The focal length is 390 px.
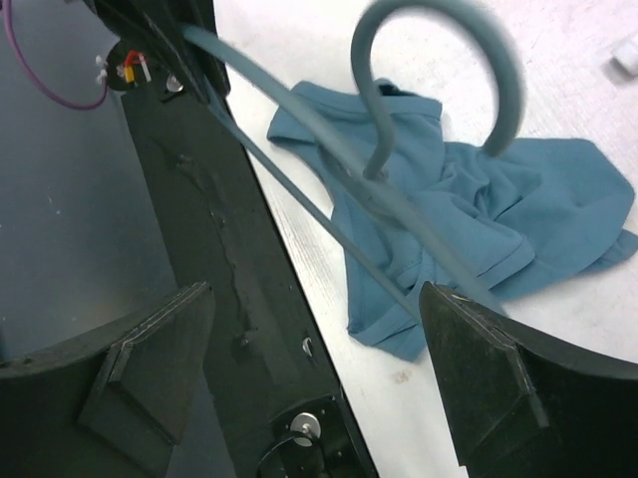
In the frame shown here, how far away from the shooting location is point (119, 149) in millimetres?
519

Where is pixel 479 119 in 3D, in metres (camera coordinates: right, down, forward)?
(0.169, -0.122, 0.405)

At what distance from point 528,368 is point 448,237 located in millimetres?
241

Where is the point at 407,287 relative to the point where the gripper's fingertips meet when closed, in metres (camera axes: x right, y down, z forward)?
(0.078, 0.023, 0.179)

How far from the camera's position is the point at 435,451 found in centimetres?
35.0

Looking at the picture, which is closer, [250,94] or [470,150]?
[470,150]

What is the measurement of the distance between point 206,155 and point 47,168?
0.825ft

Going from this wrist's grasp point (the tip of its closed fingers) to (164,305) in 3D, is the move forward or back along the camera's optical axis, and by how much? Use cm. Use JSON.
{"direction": "back", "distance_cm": 3.4}

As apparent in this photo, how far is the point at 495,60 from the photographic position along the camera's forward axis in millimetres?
93

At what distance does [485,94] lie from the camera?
40.9 cm

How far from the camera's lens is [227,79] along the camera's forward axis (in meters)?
0.249

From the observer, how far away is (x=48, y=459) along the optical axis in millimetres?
63

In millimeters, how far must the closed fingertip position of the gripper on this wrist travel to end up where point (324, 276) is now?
263

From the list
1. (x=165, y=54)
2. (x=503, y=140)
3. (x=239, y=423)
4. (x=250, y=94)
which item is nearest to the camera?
(x=503, y=140)

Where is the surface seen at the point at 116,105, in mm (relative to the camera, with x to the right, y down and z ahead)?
(-277, -183, 537)

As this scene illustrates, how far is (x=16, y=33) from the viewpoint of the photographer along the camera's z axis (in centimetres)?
62.5

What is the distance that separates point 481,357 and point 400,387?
0.976ft

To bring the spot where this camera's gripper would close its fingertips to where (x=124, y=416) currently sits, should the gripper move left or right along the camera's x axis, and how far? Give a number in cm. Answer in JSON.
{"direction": "left", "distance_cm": 3.9}

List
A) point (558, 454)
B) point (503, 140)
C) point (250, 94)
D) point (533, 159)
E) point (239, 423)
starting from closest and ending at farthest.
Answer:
point (558, 454) → point (503, 140) → point (533, 159) → point (239, 423) → point (250, 94)

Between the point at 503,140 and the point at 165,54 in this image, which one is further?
the point at 165,54

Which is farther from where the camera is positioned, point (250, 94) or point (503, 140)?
point (250, 94)

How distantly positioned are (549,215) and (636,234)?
0.291 ft

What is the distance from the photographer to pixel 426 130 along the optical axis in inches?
14.67

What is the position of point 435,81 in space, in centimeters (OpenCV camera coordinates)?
(12.9, -17.1, 42.7)

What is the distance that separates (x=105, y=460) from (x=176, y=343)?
0.130ft

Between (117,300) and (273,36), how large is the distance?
38.0 cm

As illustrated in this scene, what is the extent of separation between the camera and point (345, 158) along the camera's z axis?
169mm
